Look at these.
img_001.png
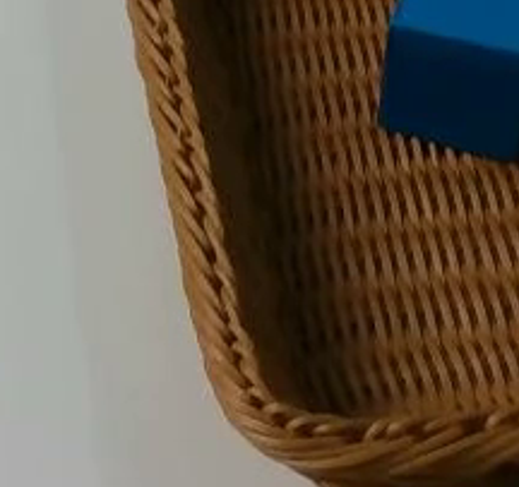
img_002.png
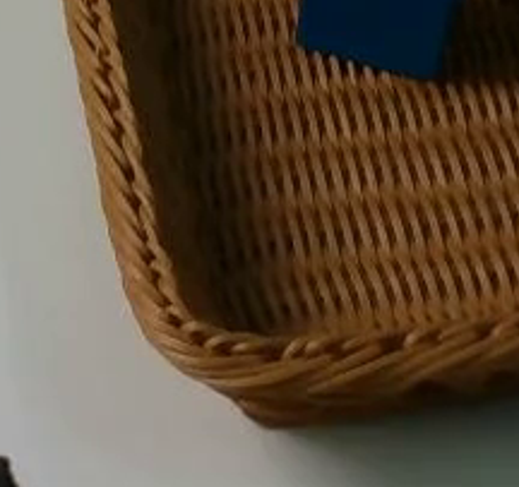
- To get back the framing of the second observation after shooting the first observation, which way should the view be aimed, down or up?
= down
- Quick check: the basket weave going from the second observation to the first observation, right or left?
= right
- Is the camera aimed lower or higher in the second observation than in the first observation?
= lower
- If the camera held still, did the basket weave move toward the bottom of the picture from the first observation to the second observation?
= no
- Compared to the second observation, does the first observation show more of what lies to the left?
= yes
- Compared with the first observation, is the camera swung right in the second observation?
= yes
